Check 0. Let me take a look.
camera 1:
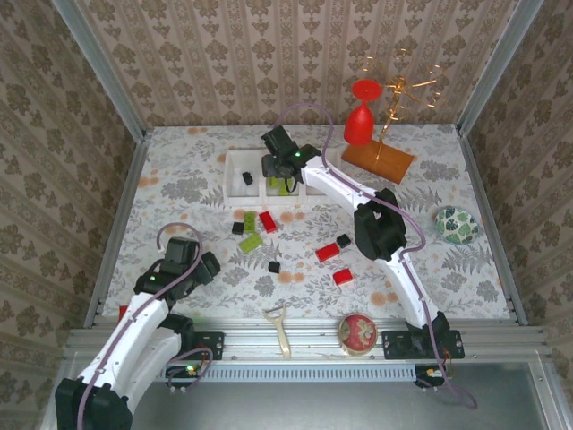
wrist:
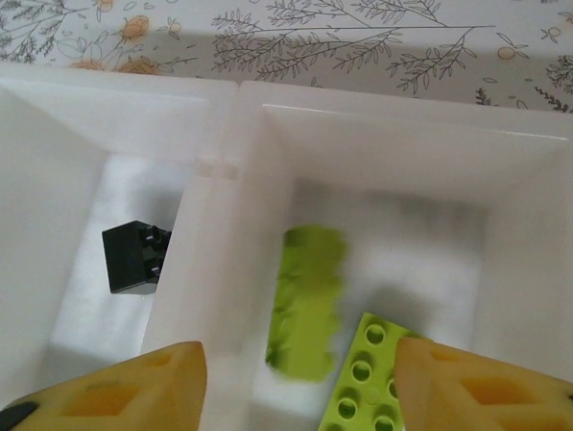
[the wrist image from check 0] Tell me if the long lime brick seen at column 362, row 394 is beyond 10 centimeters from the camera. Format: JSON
{"answer": true}
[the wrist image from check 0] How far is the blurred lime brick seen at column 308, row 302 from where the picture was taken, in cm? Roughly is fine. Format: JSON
{"answer_cm": 17}
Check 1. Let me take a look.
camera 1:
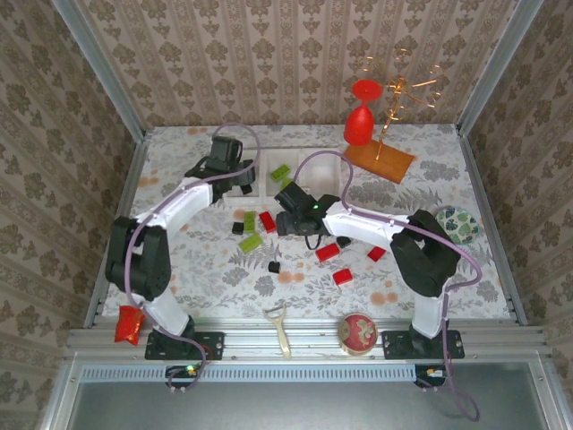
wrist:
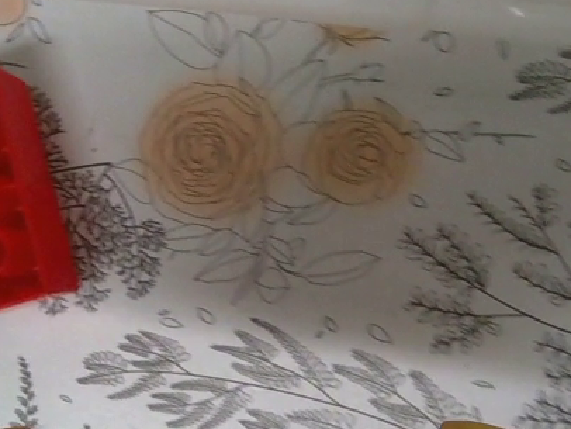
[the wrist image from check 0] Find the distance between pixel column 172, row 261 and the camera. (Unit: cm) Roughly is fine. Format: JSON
{"answer_cm": 13}
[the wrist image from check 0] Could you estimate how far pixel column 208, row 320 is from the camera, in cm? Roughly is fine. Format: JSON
{"answer_cm": 12}
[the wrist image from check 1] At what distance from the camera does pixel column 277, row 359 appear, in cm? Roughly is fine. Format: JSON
{"answer_cm": 15}
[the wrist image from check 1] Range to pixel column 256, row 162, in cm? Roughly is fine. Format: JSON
{"answer_cm": 15}
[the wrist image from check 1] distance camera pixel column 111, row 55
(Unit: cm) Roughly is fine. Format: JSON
{"answer_cm": 16}
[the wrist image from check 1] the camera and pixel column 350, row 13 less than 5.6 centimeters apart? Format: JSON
{"answer": false}
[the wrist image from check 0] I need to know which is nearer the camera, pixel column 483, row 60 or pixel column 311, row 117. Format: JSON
{"answer": "pixel column 311, row 117"}
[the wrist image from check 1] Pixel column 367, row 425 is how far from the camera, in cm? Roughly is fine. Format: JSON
{"answer_cm": 15}
